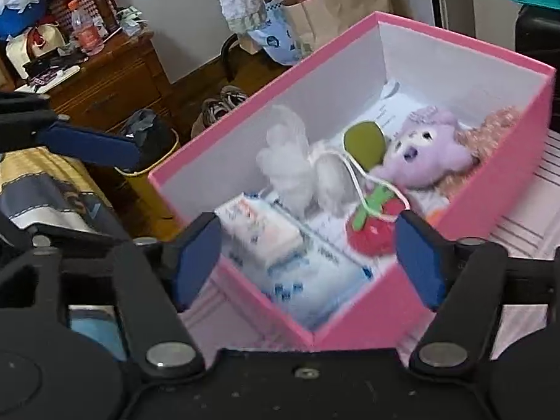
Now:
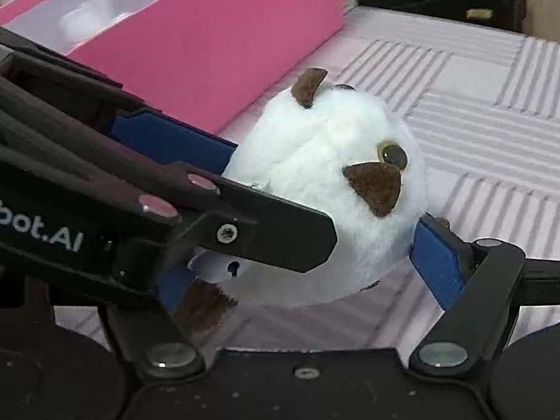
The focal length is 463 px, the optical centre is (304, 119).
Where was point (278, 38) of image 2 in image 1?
[492, 210]
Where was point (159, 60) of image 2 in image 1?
[401, 287]
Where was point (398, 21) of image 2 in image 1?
out of view
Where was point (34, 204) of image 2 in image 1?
on the gripper
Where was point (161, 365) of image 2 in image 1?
on the gripper
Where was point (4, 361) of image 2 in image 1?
on the gripper
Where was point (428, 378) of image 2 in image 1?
on the gripper
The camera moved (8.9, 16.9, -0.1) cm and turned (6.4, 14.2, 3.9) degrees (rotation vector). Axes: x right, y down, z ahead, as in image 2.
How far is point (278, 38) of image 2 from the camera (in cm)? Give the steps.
Same point in image 1: (492, 210)
Lens distortion: too large to triangulate
Estimated depth ≈ 36.3 cm
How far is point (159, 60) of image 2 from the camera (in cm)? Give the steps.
Same point in image 1: (401, 287)
Lens distortion: too large to triangulate
Estimated depth ≈ 26.9 cm
